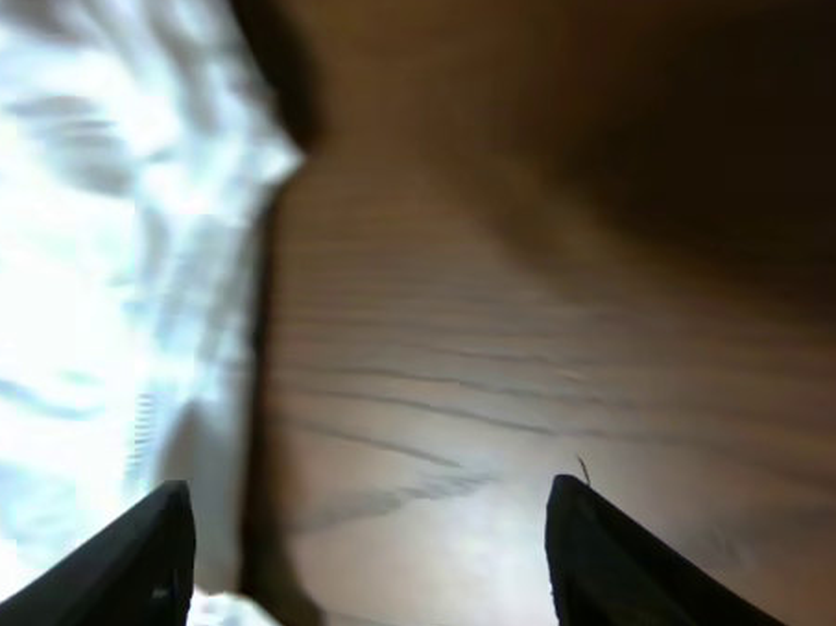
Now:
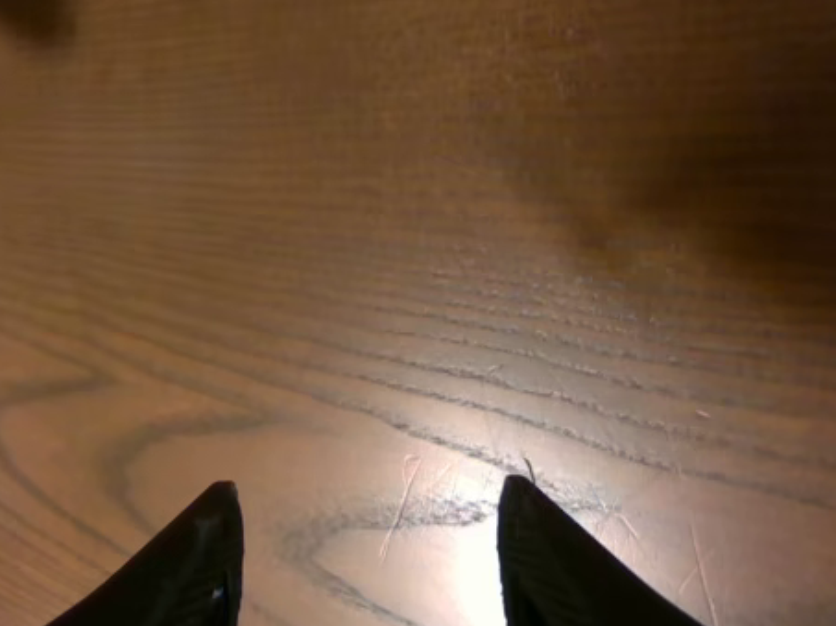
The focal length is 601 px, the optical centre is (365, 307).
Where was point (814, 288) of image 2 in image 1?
[650, 248]
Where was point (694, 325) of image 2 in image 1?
[555, 296]
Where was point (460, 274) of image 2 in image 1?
[346, 275]
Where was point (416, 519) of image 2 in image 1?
[338, 516]
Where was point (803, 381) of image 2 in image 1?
[653, 333]
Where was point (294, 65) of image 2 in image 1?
hidden
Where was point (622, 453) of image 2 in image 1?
[511, 423]
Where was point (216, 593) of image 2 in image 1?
on the gripper
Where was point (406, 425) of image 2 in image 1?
[317, 426]
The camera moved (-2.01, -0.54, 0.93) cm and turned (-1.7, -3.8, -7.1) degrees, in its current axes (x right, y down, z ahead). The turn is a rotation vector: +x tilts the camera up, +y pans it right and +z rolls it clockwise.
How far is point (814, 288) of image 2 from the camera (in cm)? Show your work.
In image 1: (650, 248)
Lens distortion: small
Corrected for the turn = (650, 248) rotated by (1.7, 3.8, 7.1) degrees = (708, 267)
Disparity in x = 708 − 814 = -106 px
Pixels from centre = 708 − 365 = 343 px
Depth = (focal length × move right − pixels from centre × move ahead) ÷ disparity = (601 × (-2.01) − 343 × 0.93) ÷ (-106) = (-1208.01 − 318.99) ÷ (-106) = -1527 ÷ (-106) = 14.4 cm
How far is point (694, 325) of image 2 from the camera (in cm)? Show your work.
In image 1: (555, 296)
Lens distortion: small
Corrected for the turn = (555, 296) rotated by (1.7, 3.8, 7.1) degrees = (601, 304)
Disparity in x = 601 − 694 = -93 px
Pixels from centre = 601 − 365 = 236 px
Depth = (focal length × move right − pixels from centre × move ahead) ÷ disparity = (601 × (-2.01) − 236 × 0.93) ÷ (-93) = (-1208.01 − 219.48) ÷ (-93) = -1427.49 ÷ (-93) = 15.3 cm
